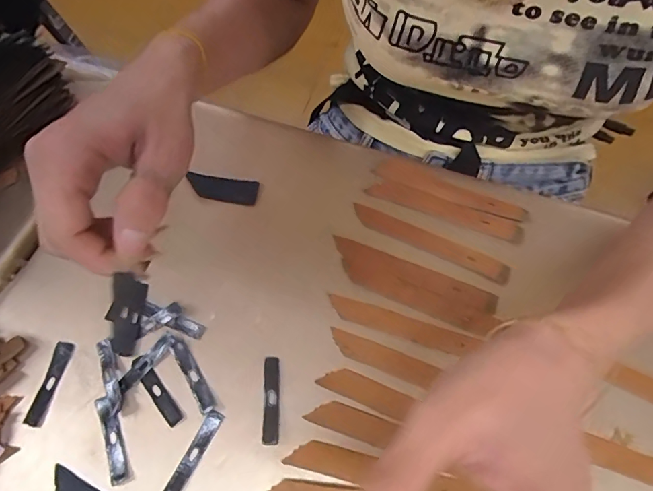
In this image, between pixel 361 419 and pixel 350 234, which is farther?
pixel 350 234

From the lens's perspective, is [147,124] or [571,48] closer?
[147,124]

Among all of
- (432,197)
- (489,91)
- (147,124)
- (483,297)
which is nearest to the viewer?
(147,124)

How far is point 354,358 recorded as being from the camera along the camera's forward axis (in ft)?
0.98

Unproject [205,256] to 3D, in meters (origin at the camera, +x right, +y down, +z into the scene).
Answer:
(-0.092, 0.009, 0.332)

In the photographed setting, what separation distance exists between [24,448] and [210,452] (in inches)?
4.65

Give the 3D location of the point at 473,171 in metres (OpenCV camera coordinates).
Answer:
(0.135, -0.068, 0.394)

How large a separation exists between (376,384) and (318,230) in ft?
0.41

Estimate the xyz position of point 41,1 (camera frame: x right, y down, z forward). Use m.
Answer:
(-0.541, -0.462, 0.824)

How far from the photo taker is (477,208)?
34.7 centimetres

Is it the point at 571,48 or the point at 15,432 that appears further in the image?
the point at 15,432

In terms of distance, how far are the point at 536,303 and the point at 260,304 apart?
0.663ft

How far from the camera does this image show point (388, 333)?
30.2 cm

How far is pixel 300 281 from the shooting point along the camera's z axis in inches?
12.73

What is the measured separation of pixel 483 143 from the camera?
0.38 metres

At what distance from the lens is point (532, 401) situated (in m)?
0.16

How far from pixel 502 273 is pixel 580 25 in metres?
0.17

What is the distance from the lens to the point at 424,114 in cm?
37.8

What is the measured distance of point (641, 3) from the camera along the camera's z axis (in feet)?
0.68

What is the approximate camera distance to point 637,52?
224 mm

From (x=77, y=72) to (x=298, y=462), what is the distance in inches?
15.47

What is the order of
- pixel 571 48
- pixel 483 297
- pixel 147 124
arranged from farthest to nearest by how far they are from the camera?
pixel 483 297
pixel 571 48
pixel 147 124
